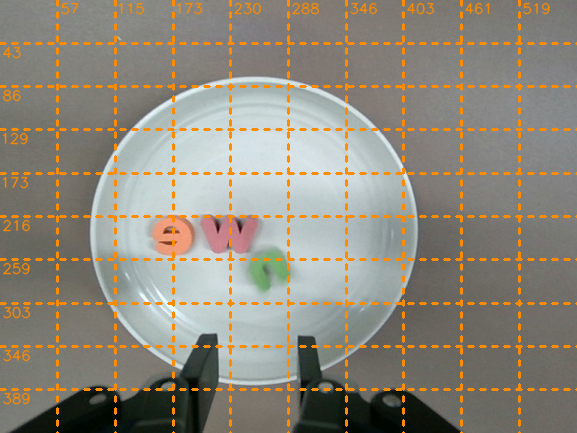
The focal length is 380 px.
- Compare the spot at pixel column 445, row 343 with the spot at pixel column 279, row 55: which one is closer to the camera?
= spot at pixel column 279, row 55
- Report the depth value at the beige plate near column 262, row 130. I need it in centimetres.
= 23.2
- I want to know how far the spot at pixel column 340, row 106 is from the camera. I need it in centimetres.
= 21.4
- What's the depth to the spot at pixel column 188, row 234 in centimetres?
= 24.1
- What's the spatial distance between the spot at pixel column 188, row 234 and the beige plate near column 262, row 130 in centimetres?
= 8.0
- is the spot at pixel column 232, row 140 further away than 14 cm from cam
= Yes
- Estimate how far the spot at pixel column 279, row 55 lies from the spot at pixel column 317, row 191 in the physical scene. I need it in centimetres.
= 8.6
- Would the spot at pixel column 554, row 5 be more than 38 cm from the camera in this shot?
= No
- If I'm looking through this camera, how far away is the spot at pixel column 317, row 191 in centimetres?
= 24.6
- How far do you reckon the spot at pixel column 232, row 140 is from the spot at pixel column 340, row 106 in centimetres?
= 6.8
